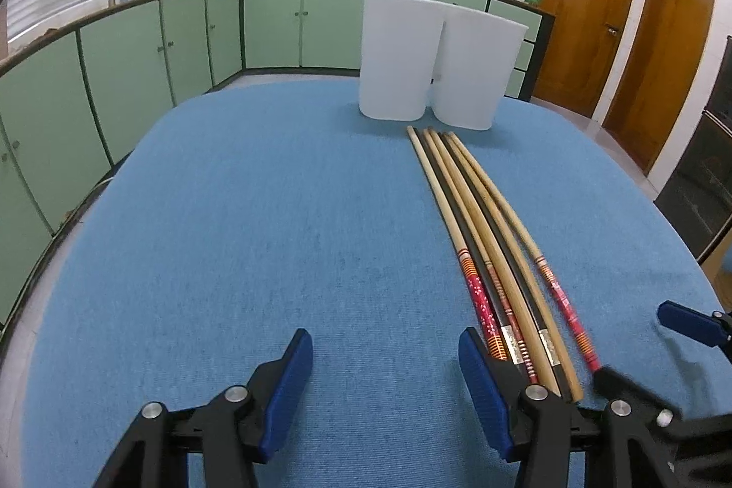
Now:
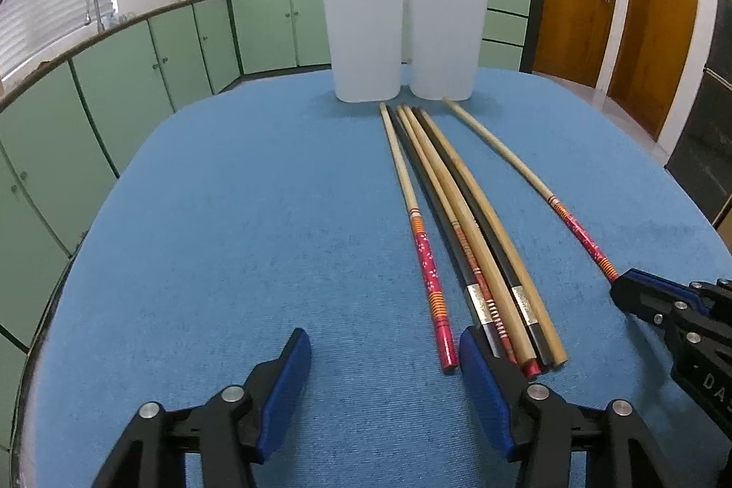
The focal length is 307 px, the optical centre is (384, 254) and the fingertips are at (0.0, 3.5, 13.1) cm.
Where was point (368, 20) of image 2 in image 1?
[406, 38]
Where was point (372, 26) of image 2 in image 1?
[409, 46]
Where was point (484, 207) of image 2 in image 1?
[512, 248]
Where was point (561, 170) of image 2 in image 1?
[573, 214]
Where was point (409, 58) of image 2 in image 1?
[437, 80]
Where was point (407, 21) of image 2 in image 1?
[442, 45]
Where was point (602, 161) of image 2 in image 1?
[608, 205]
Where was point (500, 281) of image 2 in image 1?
[530, 324]
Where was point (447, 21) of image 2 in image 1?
[481, 51]
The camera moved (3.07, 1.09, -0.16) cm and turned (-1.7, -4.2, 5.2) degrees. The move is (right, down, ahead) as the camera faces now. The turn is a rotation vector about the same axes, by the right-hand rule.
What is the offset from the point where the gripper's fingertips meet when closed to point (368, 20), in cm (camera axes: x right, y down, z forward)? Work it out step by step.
Match in image 1: (406, 38)
Lens distortion: too large to triangulate
Estimated depth ≈ 20.3 cm
Right of the camera ≈ -1.3 cm
Down from the camera ≈ -19.8 cm
From the fingertips = (right, down, depth) - fingertips = (-1.3, -19.8, 20.3) - (0.0, 3.5, 13.1) = (-1.3, -23.3, 7.2) cm
Between the fingers? no
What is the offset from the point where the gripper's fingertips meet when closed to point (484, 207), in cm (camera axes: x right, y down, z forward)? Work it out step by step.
Match in image 1: (512, 248)
Lens distortion: small
Without the rotation = (512, 248) rotated by (1.7, 4.2, -5.2) degrees = (538, 225)
Parallax in x = 538 - 484 = 54 px
Pixels from centre = 538 - 384 = 154 px
Depth = (focal length · move right - pixels from centre · move ahead) / parallax = (307 · 3.07 - 154 · (-0.16)) / 54 = (942.49 - (-24.64)) / 54 = 967.13 / 54 = 17.9 cm
Right of the camera ≈ 6.1 cm
Down from the camera ≈ -2.8 cm
From the fingertips = (right, down, depth) - fingertips = (6.1, -2.8, 17.9) - (0.0, 3.5, 13.1) = (6.1, -6.3, 4.8) cm
Between the fingers? no
